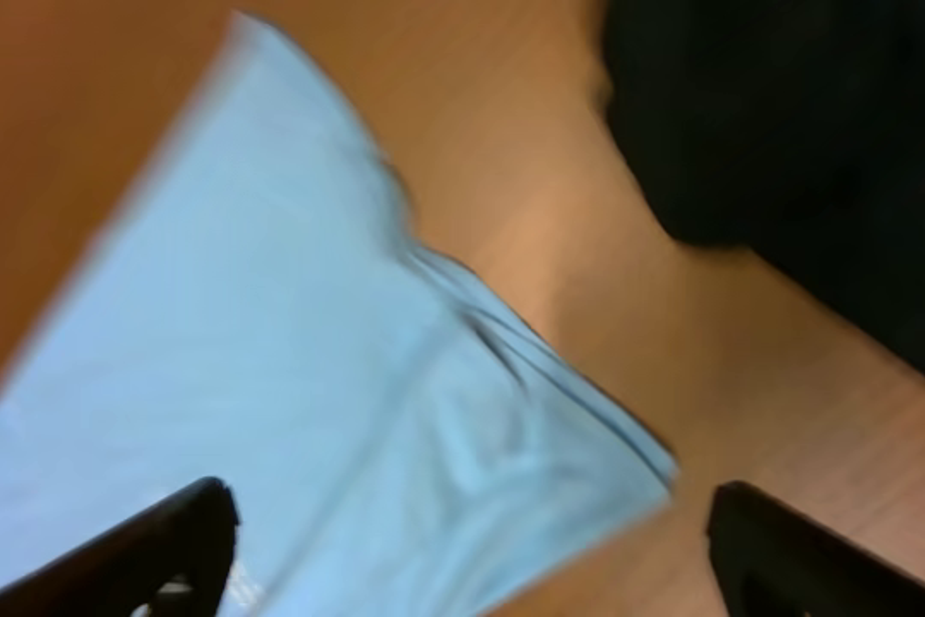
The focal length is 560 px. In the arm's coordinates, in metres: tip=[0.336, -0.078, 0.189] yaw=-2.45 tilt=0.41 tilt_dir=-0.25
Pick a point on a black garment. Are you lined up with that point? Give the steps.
Black garment: at (816, 117)
Spot straight below the gripper: (568, 340)
Error right in the picture ≈ 0.094 m
Error up in the picture ≈ 0.096 m
Picture right, in the arm's axes = (cos(yaw), sin(yaw)) = (cos(-2.45), sin(-2.45)) = (-0.770, -0.638)
Picture up, in the arm's axes = (-sin(yaw), cos(yaw)) = (0.638, -0.770)
Move = error right × picture right + error up × picture up = 0.094 × (-0.770, -0.638) + 0.096 × (0.638, -0.770) = (-0.011, -0.134) m
Target = tip + move = (0.336, -0.078) + (-0.011, -0.134) = (0.325, -0.212) m
Distance to move = √((-0.011)² + (-0.134)²) = 0.134 m
Lined up (within 0.02 m)? 0.134 ≥ 0.02, so no
